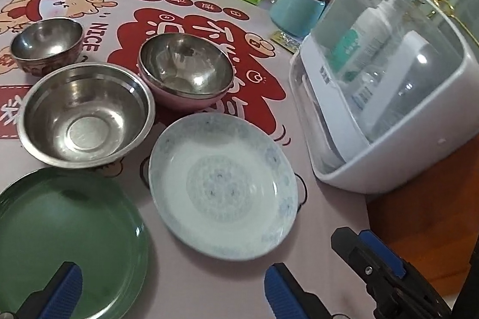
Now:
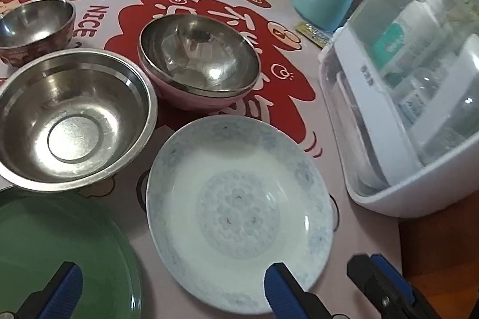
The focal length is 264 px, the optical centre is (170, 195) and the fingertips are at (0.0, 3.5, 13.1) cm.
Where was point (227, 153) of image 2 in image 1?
[209, 142]
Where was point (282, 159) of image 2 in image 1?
[254, 146]
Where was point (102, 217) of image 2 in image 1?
[115, 191]
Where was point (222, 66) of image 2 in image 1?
[204, 74]
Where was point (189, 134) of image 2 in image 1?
[179, 127]
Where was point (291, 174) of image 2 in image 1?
[262, 157]
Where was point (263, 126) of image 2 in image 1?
[238, 121]
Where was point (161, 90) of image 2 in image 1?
[157, 94]
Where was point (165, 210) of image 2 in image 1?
[163, 184]
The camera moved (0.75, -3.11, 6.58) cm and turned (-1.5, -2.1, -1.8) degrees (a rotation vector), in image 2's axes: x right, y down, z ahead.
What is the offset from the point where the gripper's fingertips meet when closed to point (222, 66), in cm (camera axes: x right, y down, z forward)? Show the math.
Same point in image 1: (204, 74)
Lens distortion: too large to triangulate
Estimated depth ≈ 24.5 cm
Right of the camera ≈ 5.3 cm
Down from the camera ≈ -13.4 cm
From the fingertips = (right, down, depth) - fingertips = (5.3, -13.4, 24.5) - (0.0, 3.5, 13.1) = (5.3, -16.9, 11.4) cm
Would the fingertips close on that exact spot? no
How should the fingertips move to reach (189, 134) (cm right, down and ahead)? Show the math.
Same point in image 1: (179, 127)
Lens distortion: small
Without the rotation = (179, 127) rotated by (1.5, 2.1, 1.8) degrees = (191, 120)
Parallax in y = 120 - 134 = -14 px
Pixels from centre = 120 - 195 = -75 px
Depth = (focal length * move down - pixels from centre * move ahead) / parallax = (264 * (-3.11) - (-75) * 6.58) / (-14) = (-821.04 - (-493.5)) / (-14) = -327.54 / (-14) = 23.4 cm
Right of the camera ≈ 1.7 cm
Down from the camera ≈ -5.6 cm
From the fingertips = (right, down, depth) - fingertips = (1.7, -5.6, 23.4) - (0.0, 3.5, 13.1) = (1.7, -9.1, 10.3) cm
Would the fingertips close on that exact spot? no
